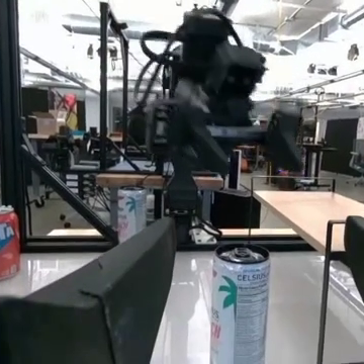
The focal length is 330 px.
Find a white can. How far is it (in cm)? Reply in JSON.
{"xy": [240, 302], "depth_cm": 29.8}
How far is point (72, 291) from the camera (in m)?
0.061
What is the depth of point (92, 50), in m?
4.499
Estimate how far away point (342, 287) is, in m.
0.599
